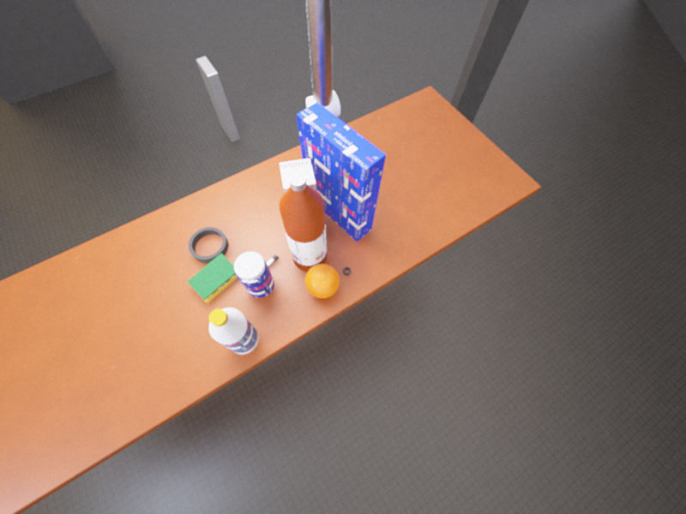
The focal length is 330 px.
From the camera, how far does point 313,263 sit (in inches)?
31.33

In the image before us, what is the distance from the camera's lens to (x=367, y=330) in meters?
1.560

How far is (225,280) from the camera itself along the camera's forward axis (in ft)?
2.608

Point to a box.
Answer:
(341, 169)

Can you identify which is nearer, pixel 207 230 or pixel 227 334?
pixel 227 334

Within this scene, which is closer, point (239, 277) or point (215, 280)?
point (239, 277)

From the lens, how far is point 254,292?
76.6 centimetres

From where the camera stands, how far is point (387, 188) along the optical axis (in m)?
0.956

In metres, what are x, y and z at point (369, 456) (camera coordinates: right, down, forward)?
(0.106, 0.805, 1.339)

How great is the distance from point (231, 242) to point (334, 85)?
1.846 meters

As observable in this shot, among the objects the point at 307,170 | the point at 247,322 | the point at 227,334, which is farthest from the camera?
the point at 307,170

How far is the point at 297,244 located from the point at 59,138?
222.5 centimetres

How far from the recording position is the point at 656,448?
4.498ft

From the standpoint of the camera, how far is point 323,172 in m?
0.760

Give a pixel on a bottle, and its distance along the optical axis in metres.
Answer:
[233,330], 0.623 metres

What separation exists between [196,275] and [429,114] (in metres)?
0.868

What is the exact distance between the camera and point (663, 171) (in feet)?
6.615

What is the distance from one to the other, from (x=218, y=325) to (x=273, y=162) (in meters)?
0.569

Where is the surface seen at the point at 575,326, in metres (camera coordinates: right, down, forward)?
(1.114, 0.334, 1.587)

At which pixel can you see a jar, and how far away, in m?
(254, 274), 0.698 m
